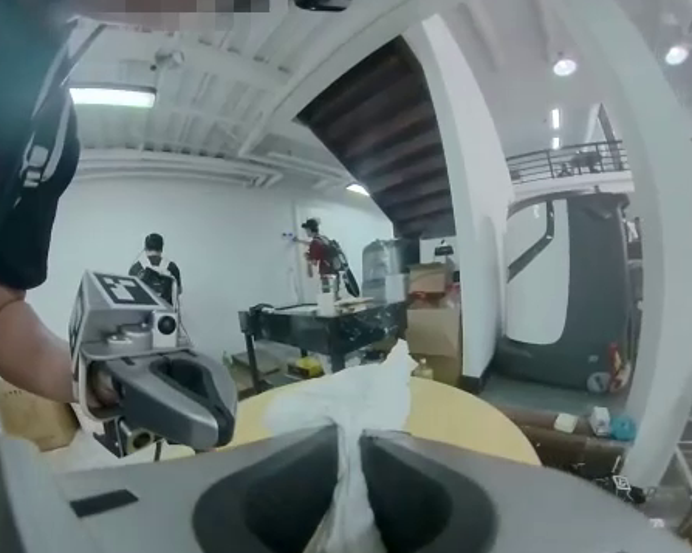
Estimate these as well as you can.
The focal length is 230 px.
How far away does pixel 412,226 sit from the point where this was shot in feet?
10.5

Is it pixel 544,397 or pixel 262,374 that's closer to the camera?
pixel 544,397

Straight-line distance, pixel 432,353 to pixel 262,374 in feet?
5.1

